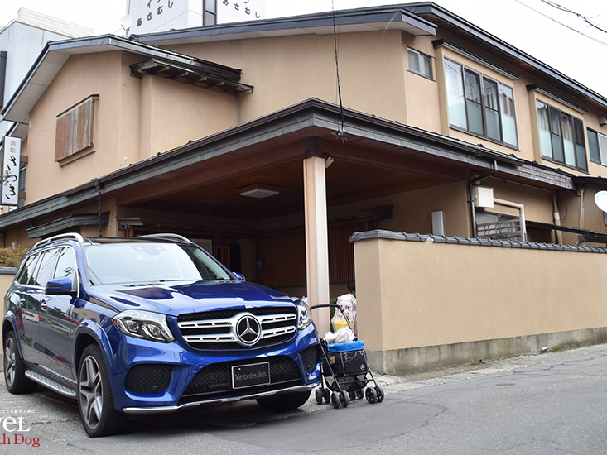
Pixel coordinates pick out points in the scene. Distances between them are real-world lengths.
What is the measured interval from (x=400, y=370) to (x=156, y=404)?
4.00 metres

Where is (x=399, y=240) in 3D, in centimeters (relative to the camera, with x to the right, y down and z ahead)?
(131, 18, 792)

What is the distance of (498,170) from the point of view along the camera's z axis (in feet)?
39.2

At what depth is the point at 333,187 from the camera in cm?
1221

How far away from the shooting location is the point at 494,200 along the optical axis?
12.9m

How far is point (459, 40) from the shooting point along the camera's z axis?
13713 millimetres

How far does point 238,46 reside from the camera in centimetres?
1518

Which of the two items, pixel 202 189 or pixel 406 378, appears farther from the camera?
pixel 202 189

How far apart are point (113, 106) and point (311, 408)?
1052 cm

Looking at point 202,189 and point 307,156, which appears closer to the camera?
point 307,156

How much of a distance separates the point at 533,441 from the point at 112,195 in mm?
10856

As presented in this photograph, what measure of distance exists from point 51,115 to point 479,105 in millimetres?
12244

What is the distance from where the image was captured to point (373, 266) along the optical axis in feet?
25.1

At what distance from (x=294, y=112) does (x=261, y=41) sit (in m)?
7.16

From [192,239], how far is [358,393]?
8941mm

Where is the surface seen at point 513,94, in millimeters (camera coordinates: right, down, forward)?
(5473, -3462, 15148)

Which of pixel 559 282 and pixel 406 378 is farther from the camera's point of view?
pixel 559 282

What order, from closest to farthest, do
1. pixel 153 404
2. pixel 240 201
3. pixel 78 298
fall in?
pixel 153 404, pixel 78 298, pixel 240 201

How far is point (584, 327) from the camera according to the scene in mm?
11634

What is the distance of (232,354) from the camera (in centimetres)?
483

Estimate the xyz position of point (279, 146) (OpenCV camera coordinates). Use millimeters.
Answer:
(-384, -1297, 9125)

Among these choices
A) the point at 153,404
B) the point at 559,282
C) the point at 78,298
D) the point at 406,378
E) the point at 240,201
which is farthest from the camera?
the point at 240,201

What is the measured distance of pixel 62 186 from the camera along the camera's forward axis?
52.4 feet
